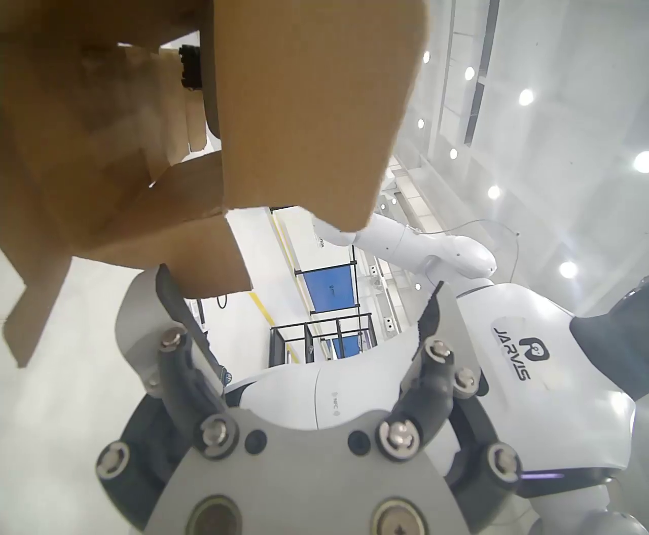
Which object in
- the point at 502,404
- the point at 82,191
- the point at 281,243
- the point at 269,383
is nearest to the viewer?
the point at 82,191

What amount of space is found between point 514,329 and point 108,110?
455 mm

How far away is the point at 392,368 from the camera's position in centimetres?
40.4

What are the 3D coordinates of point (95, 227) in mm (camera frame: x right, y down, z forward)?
(-98, -21, 106)

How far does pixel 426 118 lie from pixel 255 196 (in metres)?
6.46

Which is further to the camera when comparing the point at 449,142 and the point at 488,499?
the point at 449,142

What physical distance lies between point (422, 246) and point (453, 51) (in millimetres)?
5614

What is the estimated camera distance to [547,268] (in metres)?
3.52

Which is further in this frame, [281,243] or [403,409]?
[281,243]

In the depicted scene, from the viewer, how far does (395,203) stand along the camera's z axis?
6.05 m

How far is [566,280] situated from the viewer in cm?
329.4

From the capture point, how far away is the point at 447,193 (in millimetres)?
4901

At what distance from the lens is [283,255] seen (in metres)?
3.81

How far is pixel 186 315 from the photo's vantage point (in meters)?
0.09

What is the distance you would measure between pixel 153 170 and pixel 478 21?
5674 mm

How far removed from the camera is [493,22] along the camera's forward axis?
3.17 meters

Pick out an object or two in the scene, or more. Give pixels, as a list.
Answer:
- carton (304,101)

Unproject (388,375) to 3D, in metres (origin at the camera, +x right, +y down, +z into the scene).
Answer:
(0.132, 0.172, 0.402)
